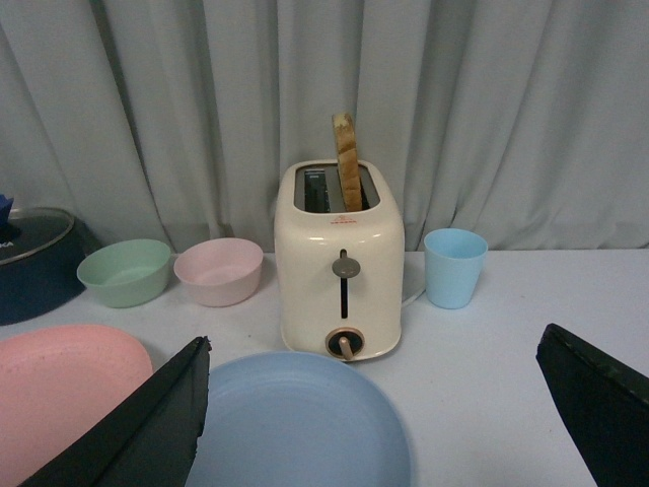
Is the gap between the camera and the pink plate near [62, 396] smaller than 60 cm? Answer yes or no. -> yes
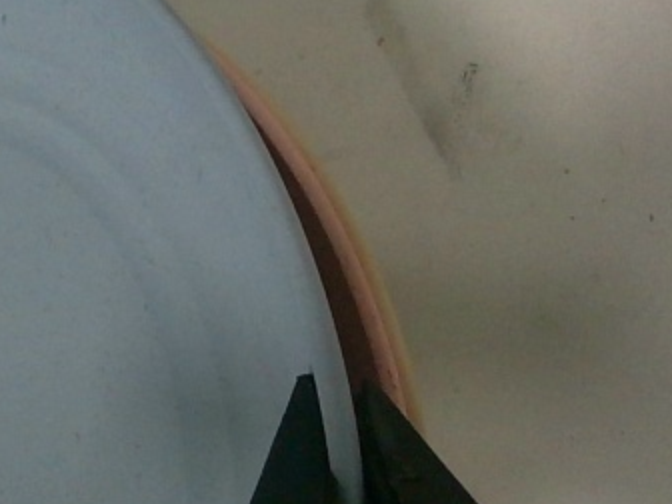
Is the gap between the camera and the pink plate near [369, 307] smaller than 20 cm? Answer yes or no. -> yes
